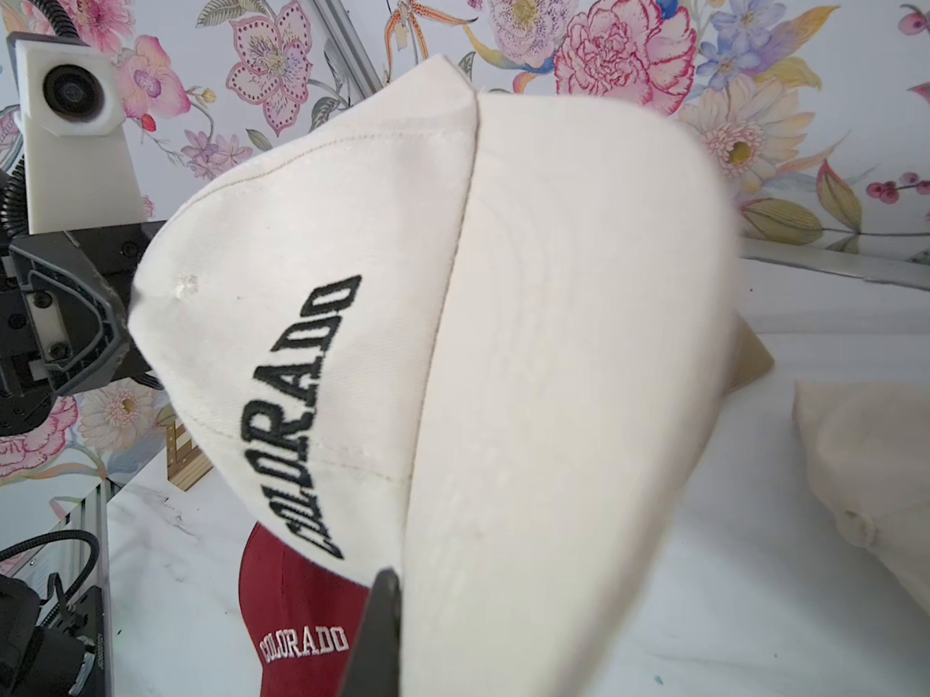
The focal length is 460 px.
Compute the depth of the cream baseball cap in camera coordinates. In inches, please.
about 4.0 inches
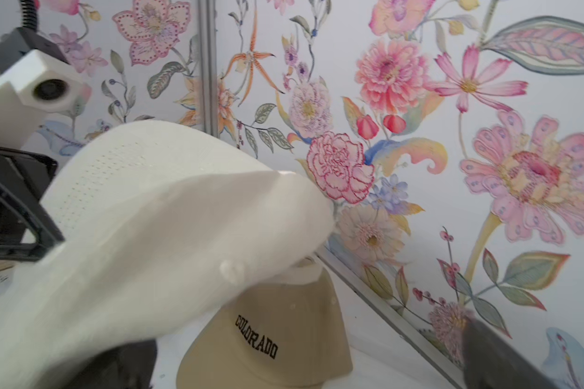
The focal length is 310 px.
Compute the depth of the cream baseball cap near (269, 350) in camera coordinates. In inches, please.
about 15.8 inches
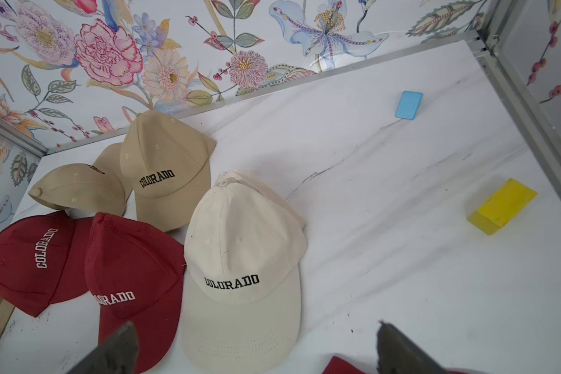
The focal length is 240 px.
Compute the depth of the yellow block in camera coordinates. In inches, please.
about 11.6 inches
